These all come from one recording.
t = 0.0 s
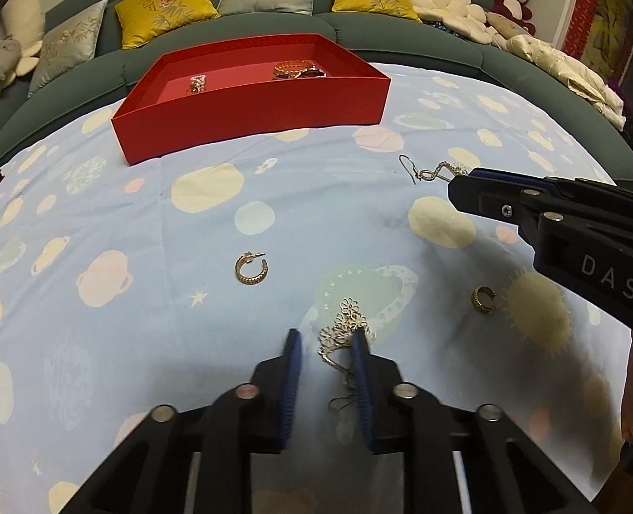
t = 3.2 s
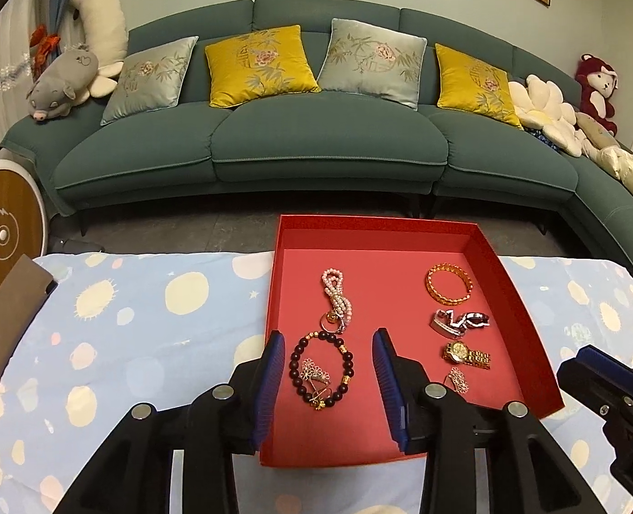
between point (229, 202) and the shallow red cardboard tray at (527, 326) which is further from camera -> Comparing the shallow red cardboard tray at (527, 326) and point (229, 202), the more distant object is point (229, 202).
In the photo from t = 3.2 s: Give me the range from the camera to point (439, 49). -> The estimated depth of point (439, 49) from the camera is 37.8 inches.
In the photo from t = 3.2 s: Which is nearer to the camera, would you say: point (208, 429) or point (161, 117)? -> Checking point (208, 429) against point (161, 117), the one with less depth is point (208, 429).
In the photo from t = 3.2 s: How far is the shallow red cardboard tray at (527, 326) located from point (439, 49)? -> As the crow flies, the shallow red cardboard tray at (527, 326) to point (439, 49) is 52.9 inches.
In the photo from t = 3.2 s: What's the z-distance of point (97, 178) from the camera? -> Relative to the camera, point (97, 178) sits at a depth of 27.6 inches.
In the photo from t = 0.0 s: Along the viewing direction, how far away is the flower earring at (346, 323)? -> The scene depth at the flower earring at (346, 323) is 5.2 inches.
